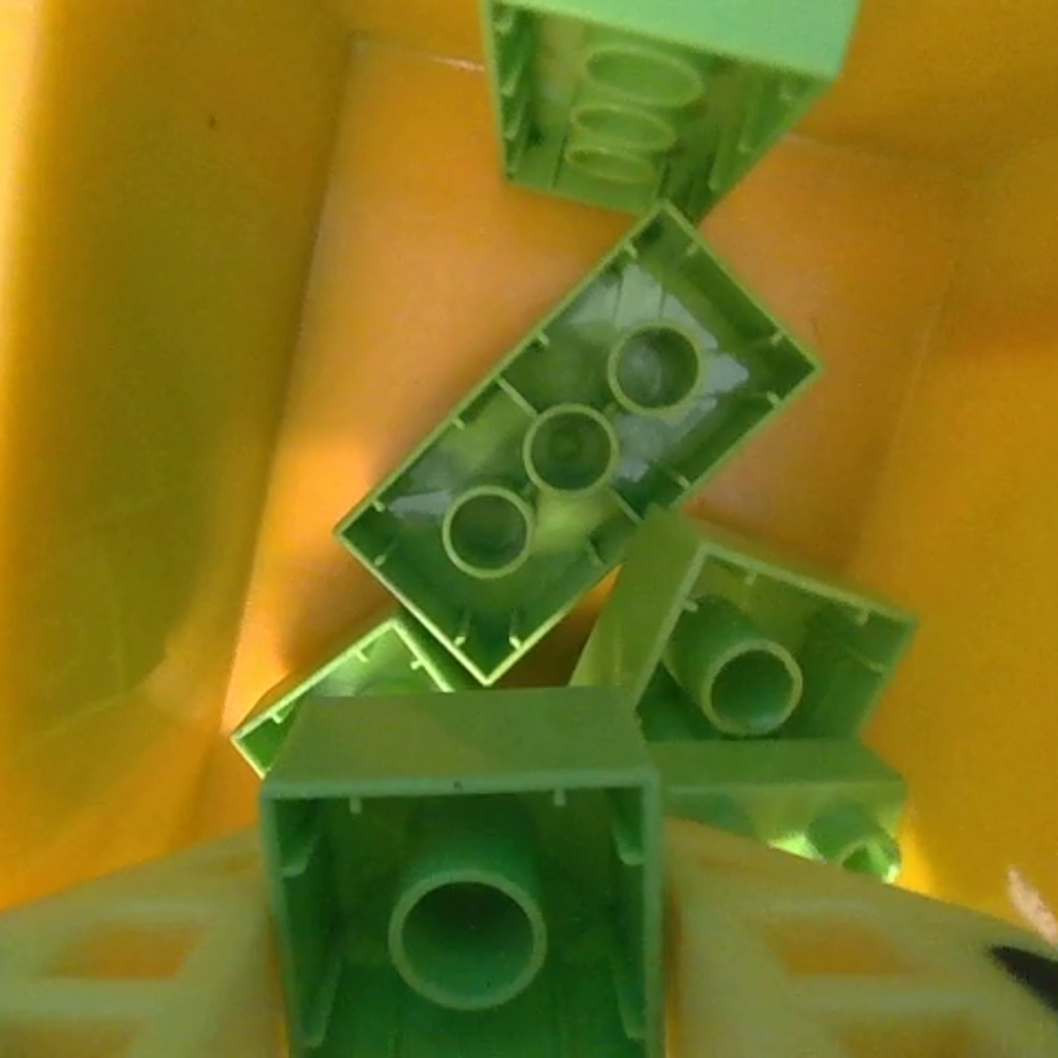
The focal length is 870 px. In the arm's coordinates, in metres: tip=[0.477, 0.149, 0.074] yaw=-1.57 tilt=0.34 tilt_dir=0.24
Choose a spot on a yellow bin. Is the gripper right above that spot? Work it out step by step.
Yellow bin: at (223, 247)
Spot straight below the gripper: (472, 858)
Gap right in the picture ≈ -0.031 m
Gap up in the picture ≈ 0.068 m
Picture right, in the arm's axes = (cos(yaw), sin(yaw)) = (cos(-1.57), sin(-1.57)) = (0.001, -1.000)
Picture up, in the arm's axes = (-sin(yaw), cos(yaw)) = (1.000, 0.001)
Move = gap right × picture right + gap up × picture up = -0.031 × (0.001, -1.000) + 0.068 × (1.000, 0.001) = (0.068, 0.031) m
Target = tip + move = (0.477, 0.149) + (0.068, 0.031) = (0.545, 0.180) m
Length of the move = √(0.068² + 0.031²) = 0.075 m
Lined up (within 0.02 m)? 0.075 ≥ 0.02, so no
